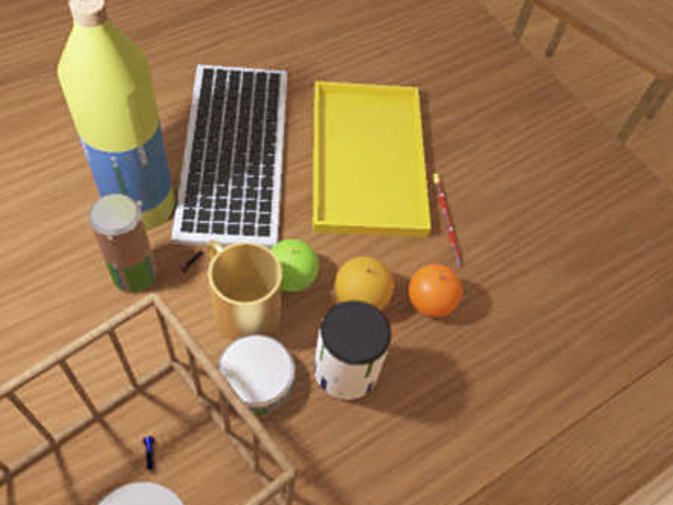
### I'd like the distance from the camera to the keyboard @ (232, 157). Use cm.
93.5

### Could you work out the distance between the keyboard @ (232, 157) and the mug @ (244, 283), in cm?
19.0

### Next, the distance between the spot at (106, 159) and the spot at (147, 299). Use cm.
19.6

### Does the spot at (135, 232) or the spot at (383, 197) sit farther from the camera?
spot at (383, 197)

### Based on this photo, what's the distance between the spot at (90, 281) and the spot at (135, 232), in cm?
14.0

### Where along the depth axis is the spot at (569, 382), counting from the camera, in cm?
82.3

### In three-dimensional space, how far apart are the spot at (489, 347) and the spot at (569, 382), in cm?
10.2

### Estimate how far from the lens the mug @ (244, 283) is. Use cm.
84.1

